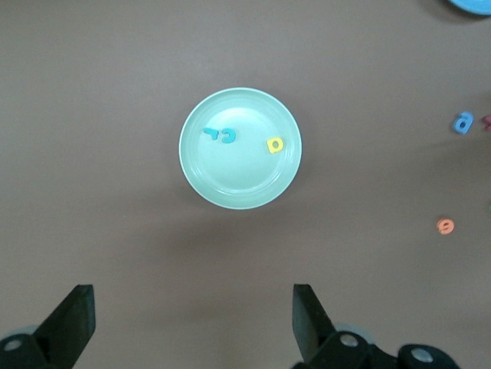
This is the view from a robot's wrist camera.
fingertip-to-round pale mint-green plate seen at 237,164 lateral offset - right 0.04 metres
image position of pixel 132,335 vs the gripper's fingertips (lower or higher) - lower
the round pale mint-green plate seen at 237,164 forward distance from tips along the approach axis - 0.40 metres
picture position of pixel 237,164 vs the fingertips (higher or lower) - higher
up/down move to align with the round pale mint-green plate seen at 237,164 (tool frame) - up 0.03 metres
